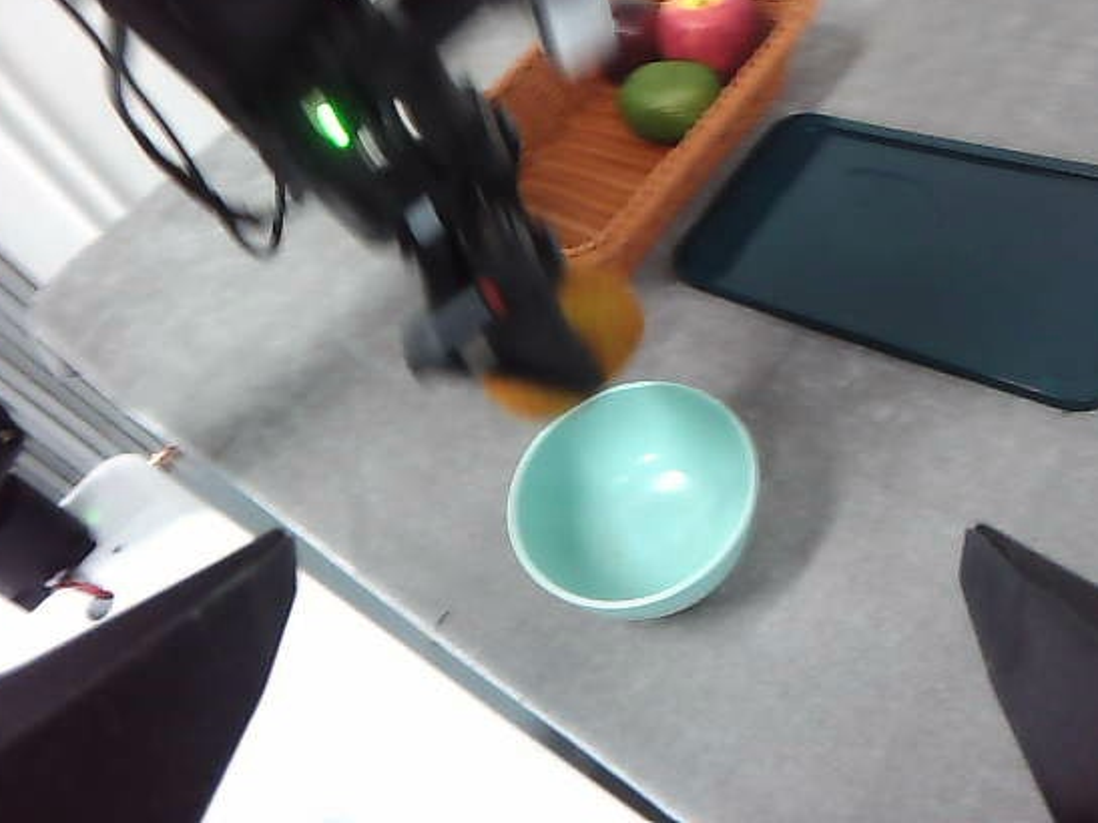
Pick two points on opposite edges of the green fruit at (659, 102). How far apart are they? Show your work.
True span ≈ 5.9 cm
Edge pixels: (634, 131), (694, 63)
Span in pixels = √((694 - 634)² + (131 - 63)²) = 91 px
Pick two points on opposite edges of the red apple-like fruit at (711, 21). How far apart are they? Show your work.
True span ≈ 7.2 cm
Edge pixels: (663, 4), (759, 39)
Span in pixels = √((759 - 663)² + (39 - 4)²) = 102 px
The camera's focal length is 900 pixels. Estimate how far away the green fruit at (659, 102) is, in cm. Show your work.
Distance from the camera = focal length · true span / span in pixels = 900 · 5.9 / 91 = 58.4 cm
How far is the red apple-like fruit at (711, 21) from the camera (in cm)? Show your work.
Distance from the camera = focal length · true span / span in pixels = 900 · 7.2 / 102 = 63.5 cm
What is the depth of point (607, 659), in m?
0.43
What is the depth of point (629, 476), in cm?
47.6
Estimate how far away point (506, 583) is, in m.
0.47
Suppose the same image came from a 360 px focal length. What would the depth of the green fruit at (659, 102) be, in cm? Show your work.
Distance from the camera = focal length · true span / span in pixels = 360 · 5.9 / 91 = 23.3 cm
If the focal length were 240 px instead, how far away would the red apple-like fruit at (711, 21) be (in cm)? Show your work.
Distance from the camera = focal length · true span / span in pixels = 240 · 7.2 / 102 = 16.9 cm
